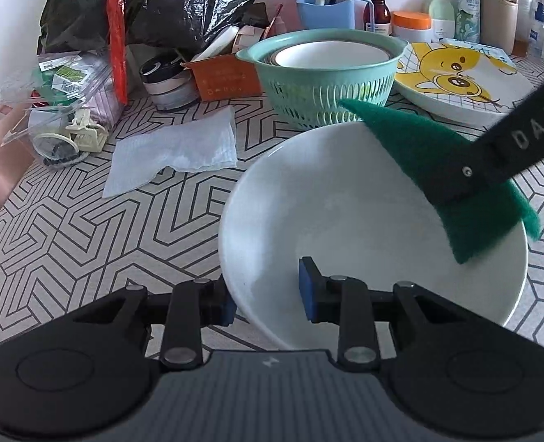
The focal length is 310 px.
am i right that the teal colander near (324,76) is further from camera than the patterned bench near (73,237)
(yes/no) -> no
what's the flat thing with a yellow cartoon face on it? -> a plate
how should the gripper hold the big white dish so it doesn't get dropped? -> firmly by the rim, kept level
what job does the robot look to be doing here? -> wiping a white dish with a cloth
